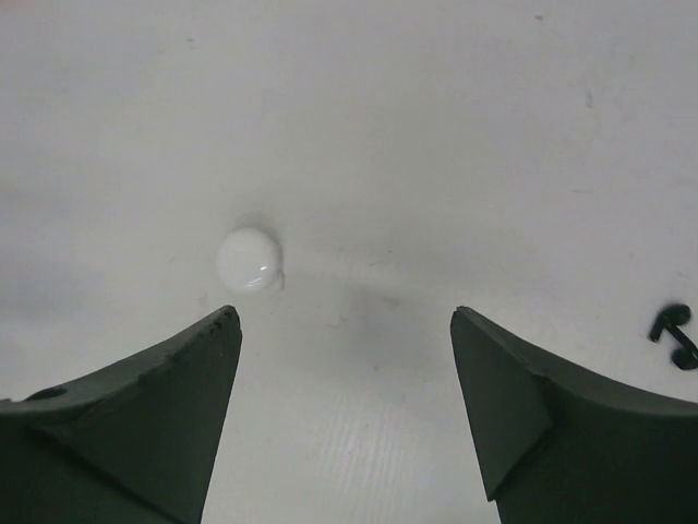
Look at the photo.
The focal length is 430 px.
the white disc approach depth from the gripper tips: 12 centimeters.
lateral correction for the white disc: Left.
